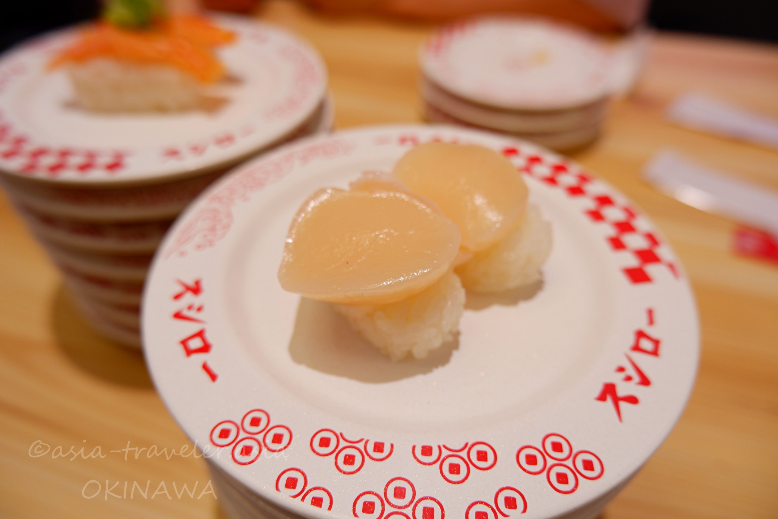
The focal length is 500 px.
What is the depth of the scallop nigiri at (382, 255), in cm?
13.0
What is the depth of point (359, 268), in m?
0.117
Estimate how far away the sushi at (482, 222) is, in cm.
14.3
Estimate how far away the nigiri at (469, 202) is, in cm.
14.3
